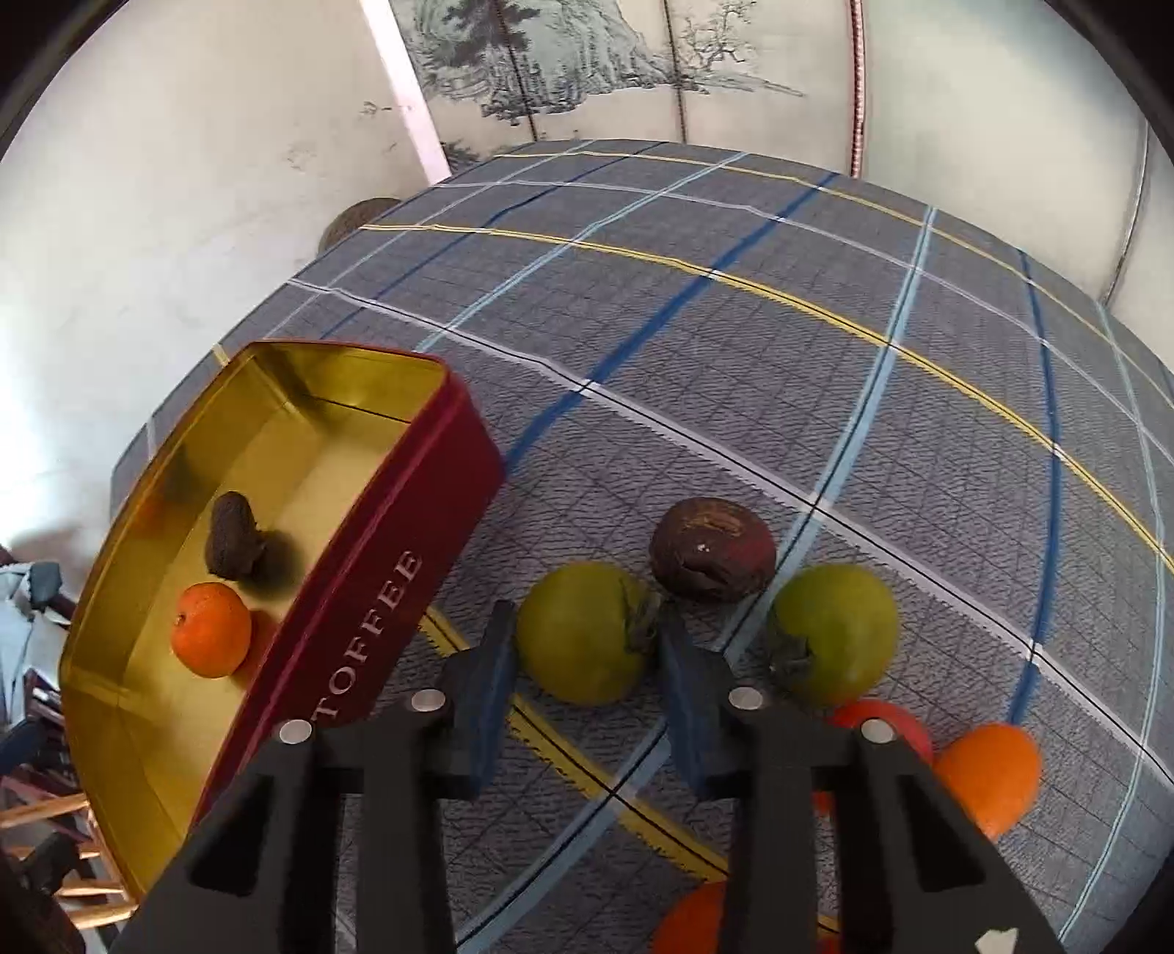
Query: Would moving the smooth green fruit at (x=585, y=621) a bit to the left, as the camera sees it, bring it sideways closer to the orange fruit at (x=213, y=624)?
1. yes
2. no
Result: 1.
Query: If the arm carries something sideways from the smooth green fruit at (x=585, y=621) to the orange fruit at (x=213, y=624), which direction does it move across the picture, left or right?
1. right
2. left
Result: 2.
